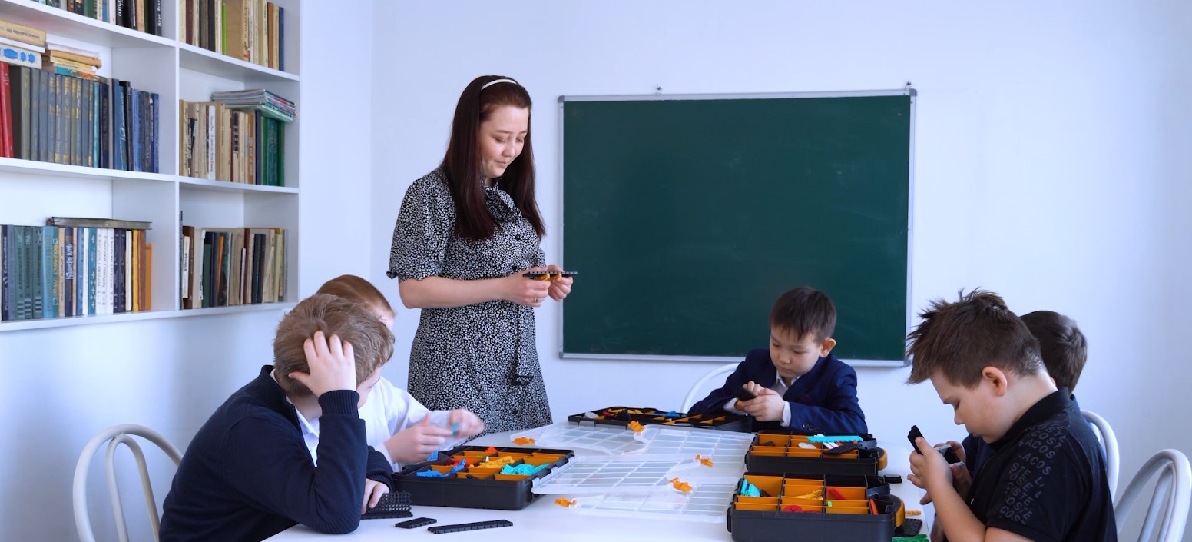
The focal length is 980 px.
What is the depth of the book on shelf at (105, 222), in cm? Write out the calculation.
Opposite edges: (46, 220), (151, 225)
True size: about 30.4 cm
Apparent size = sqrt((151 - 46)^2 + (225 - 220)^2) = 105 px
Depth = focal length * true size / apparent size = 980 * 30.4 / 105 = 283.7 cm
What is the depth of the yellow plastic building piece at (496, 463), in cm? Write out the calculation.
Opposite edges: (479, 463), (514, 461)
True size: about 6.0 cm
Apparent size = sqrt((514 - 479)^2 + (463 - 461)^2) = 35 px
Depth = focal length * true size / apparent size = 980 * 6.0 / 35 = 168.0 cm
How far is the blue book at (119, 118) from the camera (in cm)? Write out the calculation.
Opposite edges: (118, 80), (121, 169)
True size: about 26.2 cm
Apparent size = sqrt((121 - 118)^2 + (169 - 80)^2) = 89 px
Depth = focal length * true size / apparent size = 980 * 26.2 / 89 = 288.5 cm
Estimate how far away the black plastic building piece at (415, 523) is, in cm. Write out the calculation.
Opposite edges: (396, 527), (435, 519)
True size: about 5.8 cm
Apparent size = sqrt((435 - 396)^2 + (527 - 519)^2) = 40 px
Depth = focal length * true size / apparent size = 980 * 5.8 / 40 = 142.1 cm
